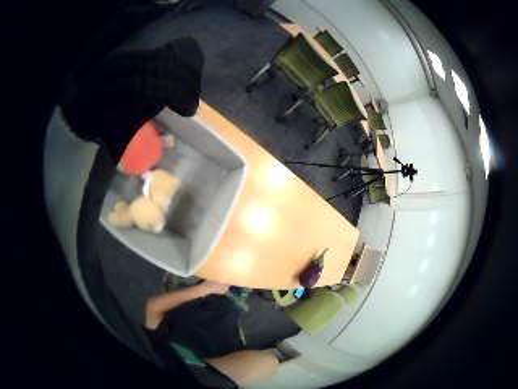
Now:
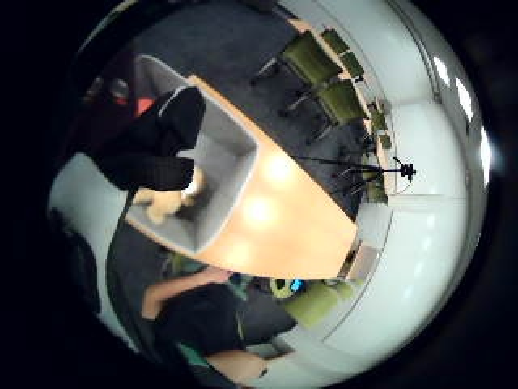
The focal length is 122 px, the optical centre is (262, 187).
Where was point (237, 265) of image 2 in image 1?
[237, 274]
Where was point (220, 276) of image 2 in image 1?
[221, 287]
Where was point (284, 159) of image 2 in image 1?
[277, 172]
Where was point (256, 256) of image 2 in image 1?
[255, 265]
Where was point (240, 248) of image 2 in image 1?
[240, 258]
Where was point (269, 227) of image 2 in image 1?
[267, 237]
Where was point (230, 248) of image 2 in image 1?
[231, 259]
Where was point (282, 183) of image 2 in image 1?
[279, 196]
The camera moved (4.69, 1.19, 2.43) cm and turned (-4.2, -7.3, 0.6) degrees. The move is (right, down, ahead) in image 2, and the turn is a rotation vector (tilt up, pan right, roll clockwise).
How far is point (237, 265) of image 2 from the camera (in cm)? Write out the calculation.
Same point in image 1: (237, 274)
Lens distortion: too large to triangulate
Estimated depth ≈ 35.2 cm
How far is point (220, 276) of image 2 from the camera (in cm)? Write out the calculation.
Same point in image 1: (221, 287)
Lens distortion: too large to triangulate
Estimated depth ≈ 44.9 cm
